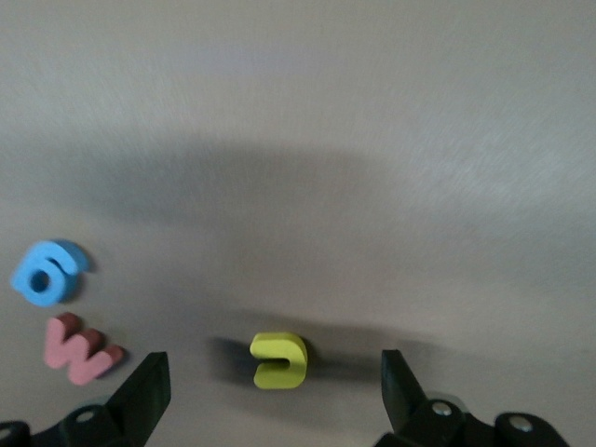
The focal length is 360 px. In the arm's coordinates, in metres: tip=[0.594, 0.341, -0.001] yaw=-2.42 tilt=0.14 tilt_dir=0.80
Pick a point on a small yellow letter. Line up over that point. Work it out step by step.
Small yellow letter: pixel (280, 359)
Spot straight below the gripper: (276, 356)
Offset right in the image ≈ 0.002 m
Offset up in the image ≈ -0.002 m
Image right, in the arm's axes = (cos(yaw), sin(yaw)) = (cos(-2.42), sin(-2.42)) = (-0.751, -0.661)
Image up, in the arm's axes = (-sin(yaw), cos(yaw)) = (0.661, -0.751)
Move = offset right × image right + offset up × image up = 0.002 × (-0.751, -0.661) + (-0.002) × (0.661, -0.751) = (-0.003, 0.000) m
Goal = tip + move = (0.594, 0.341) + (-0.003, 0.000) = (0.591, 0.341) m
Length of the move = √((-0.003)² + 0.000²) = 0.003 m
Lined up before moving (within 0.02 m)? 0.003 < 0.02, so yes
